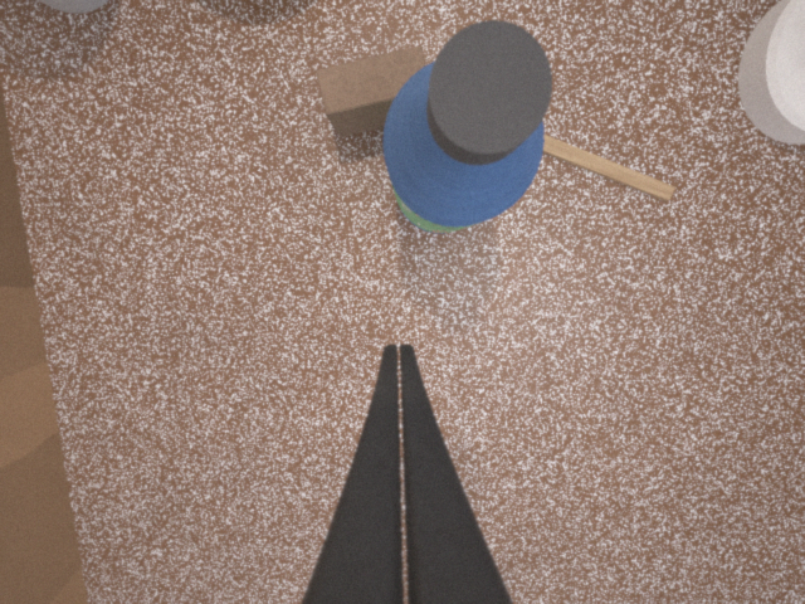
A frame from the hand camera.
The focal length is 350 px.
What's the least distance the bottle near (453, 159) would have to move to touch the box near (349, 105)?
14 mm

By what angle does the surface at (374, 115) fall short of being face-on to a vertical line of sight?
90°

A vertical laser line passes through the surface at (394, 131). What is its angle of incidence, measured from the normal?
60°

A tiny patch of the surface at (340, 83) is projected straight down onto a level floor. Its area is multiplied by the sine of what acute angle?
90°

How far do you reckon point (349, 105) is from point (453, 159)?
112 mm

